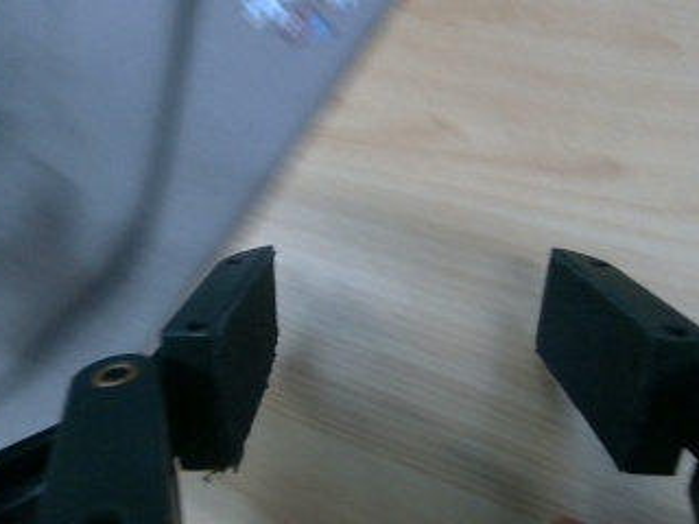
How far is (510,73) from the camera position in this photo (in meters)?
0.15

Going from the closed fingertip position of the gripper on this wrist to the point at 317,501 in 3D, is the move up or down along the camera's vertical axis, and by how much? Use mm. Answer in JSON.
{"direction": "down", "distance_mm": 42}

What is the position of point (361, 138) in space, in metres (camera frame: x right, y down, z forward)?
(0.004, -0.037, 0.143)

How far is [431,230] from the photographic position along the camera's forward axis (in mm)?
125

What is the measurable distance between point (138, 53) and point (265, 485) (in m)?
0.15

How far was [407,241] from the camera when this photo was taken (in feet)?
0.41

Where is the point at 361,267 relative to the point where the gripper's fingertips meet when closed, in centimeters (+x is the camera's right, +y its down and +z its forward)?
(-0.9, -0.5, 0.9)

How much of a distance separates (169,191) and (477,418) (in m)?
0.10

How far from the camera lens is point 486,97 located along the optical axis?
0.486 ft

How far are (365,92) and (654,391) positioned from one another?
12.1 centimetres

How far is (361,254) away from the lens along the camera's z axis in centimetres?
12.4

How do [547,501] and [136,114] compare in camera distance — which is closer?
[547,501]

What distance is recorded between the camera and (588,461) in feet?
0.31

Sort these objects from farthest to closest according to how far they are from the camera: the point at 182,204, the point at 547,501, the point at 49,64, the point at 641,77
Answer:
the point at 49,64
the point at 641,77
the point at 182,204
the point at 547,501

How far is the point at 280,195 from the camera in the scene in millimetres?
135

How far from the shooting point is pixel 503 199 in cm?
12.8

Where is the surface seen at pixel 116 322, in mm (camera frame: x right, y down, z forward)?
(-50, 13, 104)

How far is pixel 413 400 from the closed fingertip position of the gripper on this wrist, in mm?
25

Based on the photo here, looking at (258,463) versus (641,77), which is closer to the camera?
(258,463)

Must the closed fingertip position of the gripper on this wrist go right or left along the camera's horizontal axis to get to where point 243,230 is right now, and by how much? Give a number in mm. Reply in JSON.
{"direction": "left", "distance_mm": 40}

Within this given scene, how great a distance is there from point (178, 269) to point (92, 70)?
0.338ft

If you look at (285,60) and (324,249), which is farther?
(285,60)

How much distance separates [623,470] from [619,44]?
0.14 m

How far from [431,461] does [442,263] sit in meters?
0.05

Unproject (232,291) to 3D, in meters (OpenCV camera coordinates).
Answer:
(-0.019, 0.005, 0.077)

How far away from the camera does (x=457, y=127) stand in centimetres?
14.3

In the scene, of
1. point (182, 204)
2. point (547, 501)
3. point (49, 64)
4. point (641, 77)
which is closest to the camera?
point (547, 501)
